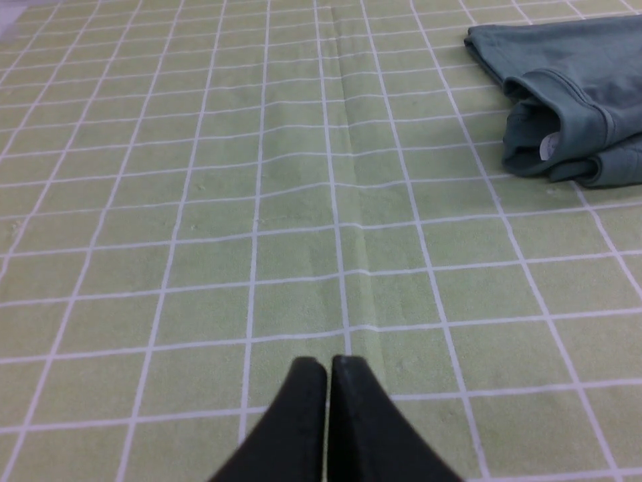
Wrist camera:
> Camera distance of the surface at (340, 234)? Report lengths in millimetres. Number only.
336
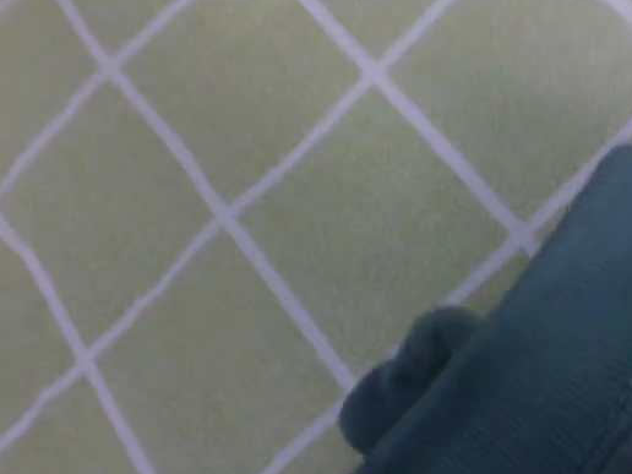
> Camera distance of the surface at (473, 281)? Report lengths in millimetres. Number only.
210
